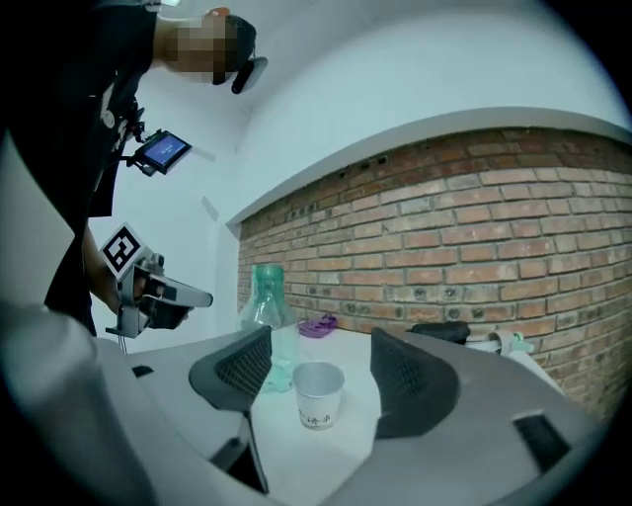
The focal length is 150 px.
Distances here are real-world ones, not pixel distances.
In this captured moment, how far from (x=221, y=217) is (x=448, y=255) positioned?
1.56 meters

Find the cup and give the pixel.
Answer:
(319, 392)

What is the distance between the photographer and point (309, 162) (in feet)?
1.91

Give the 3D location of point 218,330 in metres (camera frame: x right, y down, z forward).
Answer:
(-0.877, 0.650, 1.080)

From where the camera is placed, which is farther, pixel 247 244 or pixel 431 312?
pixel 247 244

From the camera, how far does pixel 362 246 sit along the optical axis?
0.54 meters

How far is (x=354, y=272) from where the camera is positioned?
55.4cm

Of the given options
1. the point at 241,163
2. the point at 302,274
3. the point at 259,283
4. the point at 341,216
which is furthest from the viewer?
the point at 241,163

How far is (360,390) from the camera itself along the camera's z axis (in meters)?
0.21

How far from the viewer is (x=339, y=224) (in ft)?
2.03

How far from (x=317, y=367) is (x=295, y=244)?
63.6 cm

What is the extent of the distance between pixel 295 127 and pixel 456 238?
944 mm

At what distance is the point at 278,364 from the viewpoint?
0.22 m

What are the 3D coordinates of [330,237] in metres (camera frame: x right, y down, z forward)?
(0.049, -0.081, 0.641)

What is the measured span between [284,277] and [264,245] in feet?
1.03

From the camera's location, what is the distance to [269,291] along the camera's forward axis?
0.25 m

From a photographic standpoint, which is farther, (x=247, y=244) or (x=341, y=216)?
(x=247, y=244)

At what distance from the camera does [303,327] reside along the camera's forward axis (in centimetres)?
53.0
